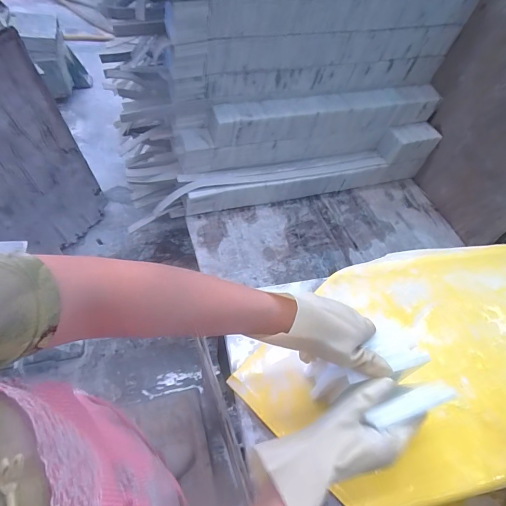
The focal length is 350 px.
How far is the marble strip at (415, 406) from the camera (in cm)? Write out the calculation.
Edge pixels: (366, 424), (444, 383)
Physical span ≈ 9.2 cm
Span in the image = √((444 - 366)² + (424 - 383)²) = 88 px
Depth = focal length · physical span / span in the image = 350 · 9.2 / 88 = 36.6 cm
